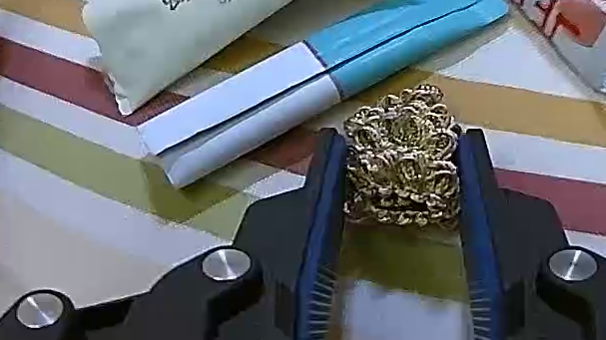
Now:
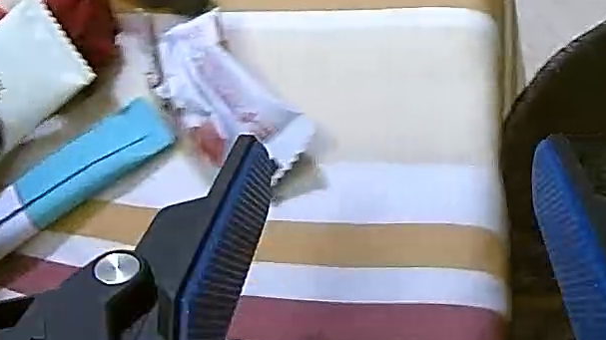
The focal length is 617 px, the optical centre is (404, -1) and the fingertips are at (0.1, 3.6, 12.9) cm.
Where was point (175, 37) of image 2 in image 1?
out of view
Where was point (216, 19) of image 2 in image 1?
out of view
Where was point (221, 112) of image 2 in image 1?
out of view
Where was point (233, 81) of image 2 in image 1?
out of view
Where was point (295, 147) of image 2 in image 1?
out of view
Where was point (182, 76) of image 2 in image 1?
out of view
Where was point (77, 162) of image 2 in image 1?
[395, 23]
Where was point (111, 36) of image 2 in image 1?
out of view
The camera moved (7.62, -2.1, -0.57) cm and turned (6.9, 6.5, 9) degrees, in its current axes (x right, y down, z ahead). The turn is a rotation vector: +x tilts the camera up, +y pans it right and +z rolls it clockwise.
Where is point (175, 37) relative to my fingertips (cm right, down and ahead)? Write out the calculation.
Match in image 1: out of view, so can't triangulate
Depth ≈ 17.5 cm
Right of the camera ≈ -6.8 cm
Down from the camera ≈ 1.1 cm
Offset = (right, down, depth) − fingertips = (-6.8, 1.1, 17.5) − (0.1, 3.6, 12.9) = (-6.9, -2.5, 4.6) cm
Between the fingers? no
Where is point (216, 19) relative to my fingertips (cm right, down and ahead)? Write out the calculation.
Match in image 1: out of view, so can't triangulate
Depth ≈ 18.7 cm
Right of the camera ≈ -5.9 cm
Down from the camera ≈ 0.6 cm
Offset = (right, down, depth) − fingertips = (-5.9, 0.6, 18.7) − (0.1, 3.6, 12.9) = (-6.0, -3.0, 5.8) cm
Between the fingers? no
